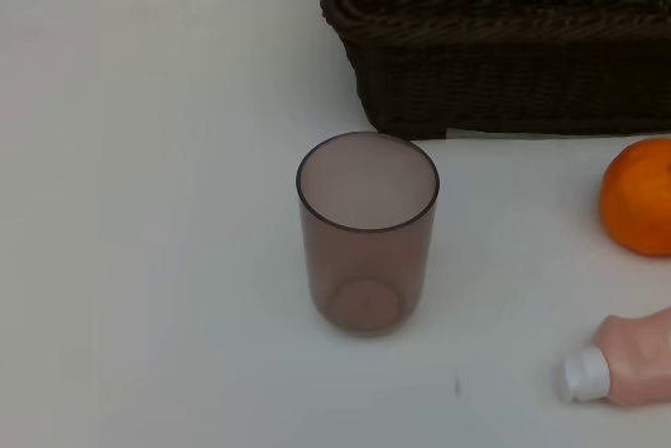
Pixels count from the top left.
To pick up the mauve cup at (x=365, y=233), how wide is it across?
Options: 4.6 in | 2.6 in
2.6 in
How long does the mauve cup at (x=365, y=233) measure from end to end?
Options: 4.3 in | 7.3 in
4.3 in
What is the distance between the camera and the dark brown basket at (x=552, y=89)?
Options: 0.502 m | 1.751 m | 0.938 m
0.502 m
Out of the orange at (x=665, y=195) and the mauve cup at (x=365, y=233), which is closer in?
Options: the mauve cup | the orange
the mauve cup
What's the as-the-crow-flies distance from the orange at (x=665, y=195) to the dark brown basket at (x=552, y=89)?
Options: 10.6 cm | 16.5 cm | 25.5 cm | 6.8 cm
10.6 cm
